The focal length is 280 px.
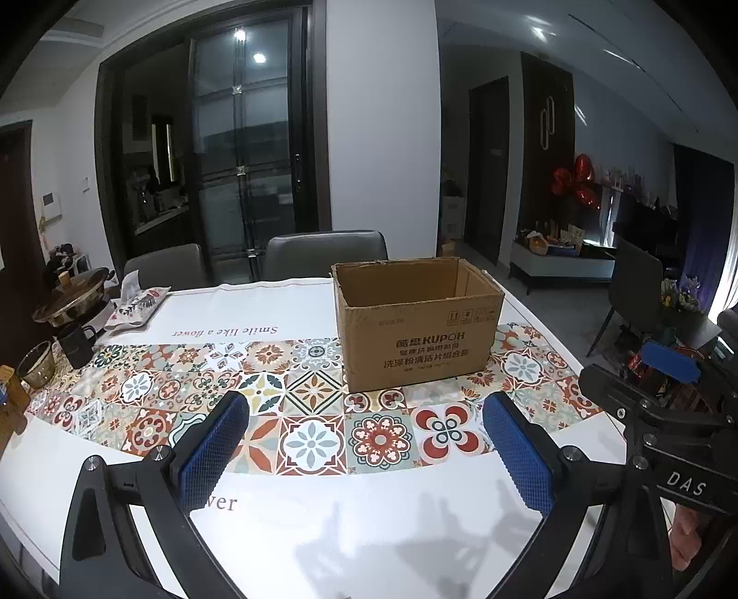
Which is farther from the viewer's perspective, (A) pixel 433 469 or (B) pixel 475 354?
(B) pixel 475 354

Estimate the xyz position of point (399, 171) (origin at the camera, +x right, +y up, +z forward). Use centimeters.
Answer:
(17.9, 75.8, 137.5)

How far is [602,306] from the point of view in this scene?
2091 mm

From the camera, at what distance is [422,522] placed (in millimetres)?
248

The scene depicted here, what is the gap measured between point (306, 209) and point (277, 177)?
0.258 meters

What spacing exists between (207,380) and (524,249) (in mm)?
2585

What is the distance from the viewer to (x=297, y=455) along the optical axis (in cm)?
33.0

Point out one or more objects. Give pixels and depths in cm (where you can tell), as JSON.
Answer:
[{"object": "open brown cardboard box", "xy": [415, 332], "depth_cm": 37.9}, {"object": "glass bowl", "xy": [37, 371]}, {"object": "table", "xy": [369, 521], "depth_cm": 25.2}, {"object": "black mug", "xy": [76, 343]}, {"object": "floral pouch", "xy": [136, 307], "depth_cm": 57.9}, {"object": "metal pot", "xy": [74, 300]}]

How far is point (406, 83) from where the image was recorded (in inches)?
43.94

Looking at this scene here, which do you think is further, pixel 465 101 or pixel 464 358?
pixel 465 101

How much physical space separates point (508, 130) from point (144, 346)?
10.487 ft

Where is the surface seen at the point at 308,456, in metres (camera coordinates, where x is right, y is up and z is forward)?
(-0.074, -0.185, 0.329)

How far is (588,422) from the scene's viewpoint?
32.8cm

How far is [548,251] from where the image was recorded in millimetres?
2089

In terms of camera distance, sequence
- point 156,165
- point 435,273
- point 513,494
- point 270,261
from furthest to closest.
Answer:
point 156,165, point 270,261, point 435,273, point 513,494

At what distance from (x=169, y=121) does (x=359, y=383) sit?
13.978ft

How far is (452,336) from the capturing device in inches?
15.59

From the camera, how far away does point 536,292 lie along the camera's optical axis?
233.4cm
